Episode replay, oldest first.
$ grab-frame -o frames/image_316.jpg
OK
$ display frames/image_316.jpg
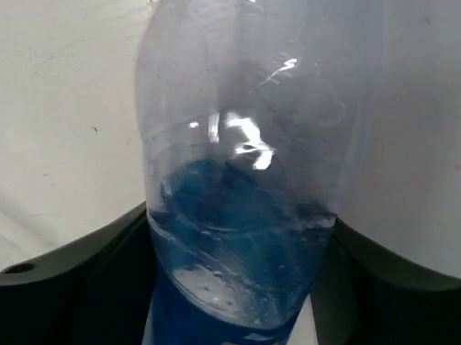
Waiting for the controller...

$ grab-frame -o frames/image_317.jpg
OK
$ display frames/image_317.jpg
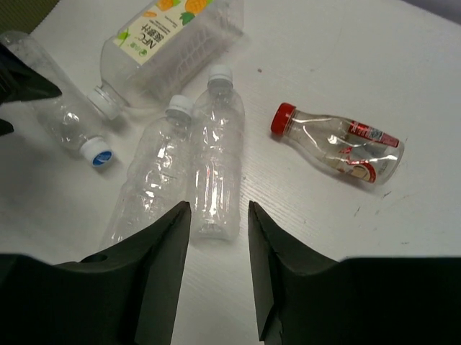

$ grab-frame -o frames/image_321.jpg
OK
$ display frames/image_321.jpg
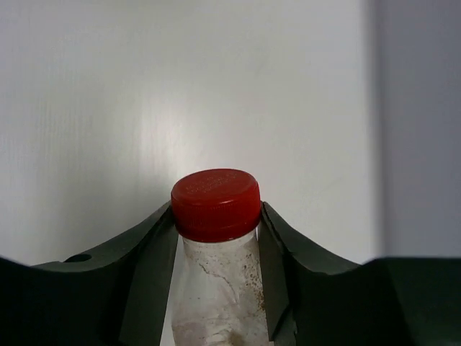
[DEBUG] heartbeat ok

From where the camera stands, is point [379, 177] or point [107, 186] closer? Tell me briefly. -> Should be point [107, 186].
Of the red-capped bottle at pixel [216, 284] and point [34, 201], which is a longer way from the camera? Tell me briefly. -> The farther one is point [34, 201].
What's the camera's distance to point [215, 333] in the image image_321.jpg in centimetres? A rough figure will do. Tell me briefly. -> Point [215, 333] in the image image_321.jpg sits about 12 cm away.
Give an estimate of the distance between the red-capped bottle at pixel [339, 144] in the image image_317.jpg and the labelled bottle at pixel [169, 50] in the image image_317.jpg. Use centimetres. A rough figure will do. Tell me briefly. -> Roughly 22 cm in a straight line.
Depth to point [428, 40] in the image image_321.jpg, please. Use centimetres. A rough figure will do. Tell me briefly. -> It's roughly 31 cm from the lens.
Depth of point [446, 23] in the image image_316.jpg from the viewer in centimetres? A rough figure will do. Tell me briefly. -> Approximately 10 cm.
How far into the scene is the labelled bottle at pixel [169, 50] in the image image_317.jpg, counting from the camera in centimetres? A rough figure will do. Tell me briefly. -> Around 33 cm.
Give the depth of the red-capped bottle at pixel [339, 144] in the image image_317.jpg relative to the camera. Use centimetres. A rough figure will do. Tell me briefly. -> Somewhere near 33 cm.
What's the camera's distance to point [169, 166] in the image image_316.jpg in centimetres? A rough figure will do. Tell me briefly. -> I'd estimate 15 cm.
